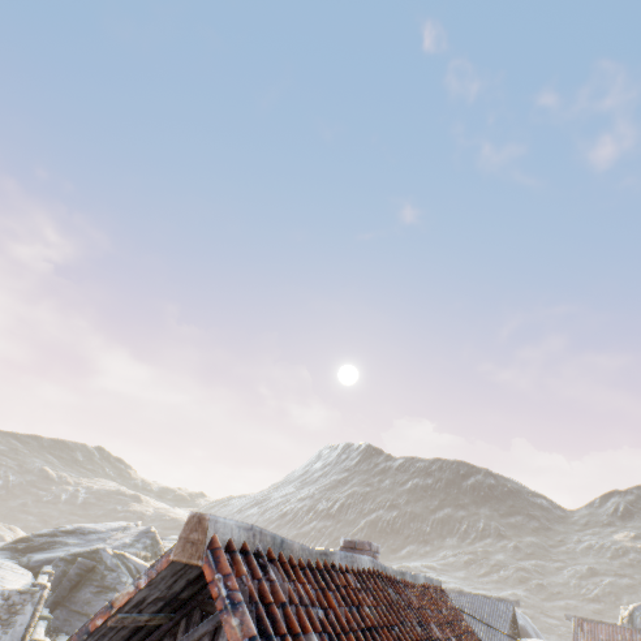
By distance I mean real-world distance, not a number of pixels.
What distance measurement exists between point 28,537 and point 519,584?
258ft

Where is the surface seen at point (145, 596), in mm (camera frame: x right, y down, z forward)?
(-1258, 2013, 2949)

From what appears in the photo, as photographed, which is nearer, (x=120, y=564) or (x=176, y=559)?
(x=176, y=559)

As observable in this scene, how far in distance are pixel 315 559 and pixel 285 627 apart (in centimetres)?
131

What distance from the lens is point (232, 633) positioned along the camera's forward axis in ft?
7.97

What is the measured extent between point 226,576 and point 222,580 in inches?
1.3

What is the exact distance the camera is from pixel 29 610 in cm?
1821

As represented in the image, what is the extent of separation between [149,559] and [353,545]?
1447 inches

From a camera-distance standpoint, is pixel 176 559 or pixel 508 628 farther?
pixel 508 628

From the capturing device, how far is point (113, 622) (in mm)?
2883

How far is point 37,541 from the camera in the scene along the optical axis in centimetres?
3477

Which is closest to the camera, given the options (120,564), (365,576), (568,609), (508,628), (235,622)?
(235,622)

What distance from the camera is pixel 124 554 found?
29.6 m

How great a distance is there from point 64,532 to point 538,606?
69.8 metres

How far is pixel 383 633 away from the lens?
410 cm

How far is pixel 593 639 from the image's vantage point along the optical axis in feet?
75.0

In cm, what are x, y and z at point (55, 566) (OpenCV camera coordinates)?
(-1825, 1721, 2857)

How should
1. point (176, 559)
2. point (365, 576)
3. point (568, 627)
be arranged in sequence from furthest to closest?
point (568, 627) → point (365, 576) → point (176, 559)

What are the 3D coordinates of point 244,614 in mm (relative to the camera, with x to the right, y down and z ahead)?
(-469, 1846, 2510)

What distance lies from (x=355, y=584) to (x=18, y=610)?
21.3 metres

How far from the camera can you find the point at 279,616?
9.12ft

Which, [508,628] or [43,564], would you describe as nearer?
[508,628]

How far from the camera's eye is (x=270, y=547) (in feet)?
11.3
